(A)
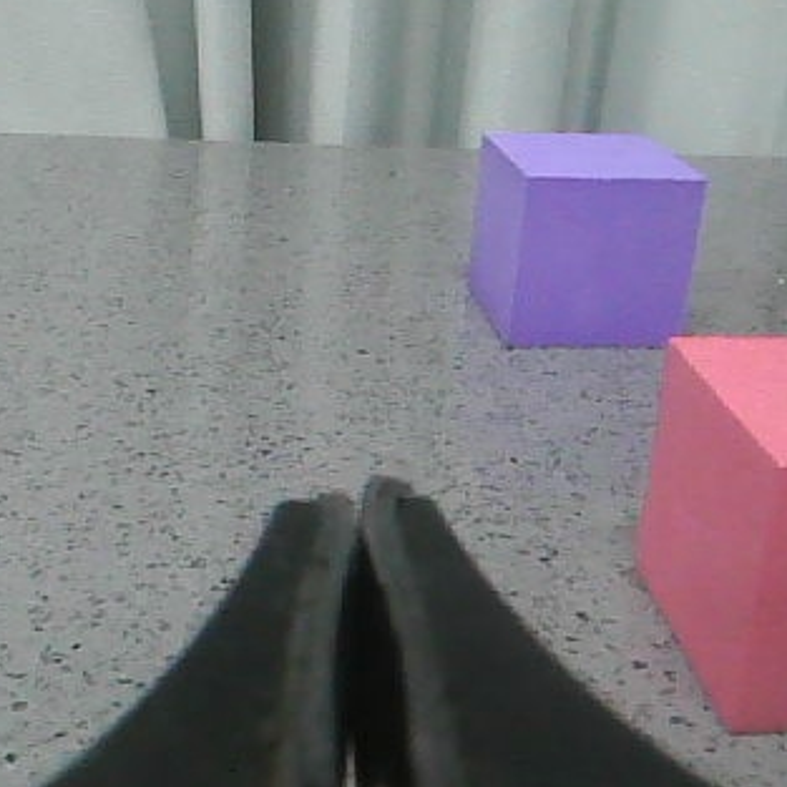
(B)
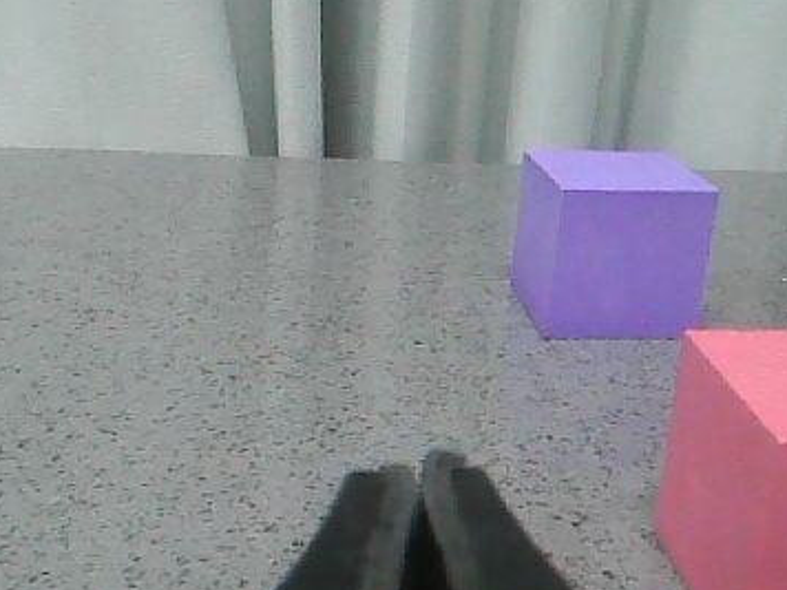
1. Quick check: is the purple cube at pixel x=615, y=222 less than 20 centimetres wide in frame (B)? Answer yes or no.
Yes
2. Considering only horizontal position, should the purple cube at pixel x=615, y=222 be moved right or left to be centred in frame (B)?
Left
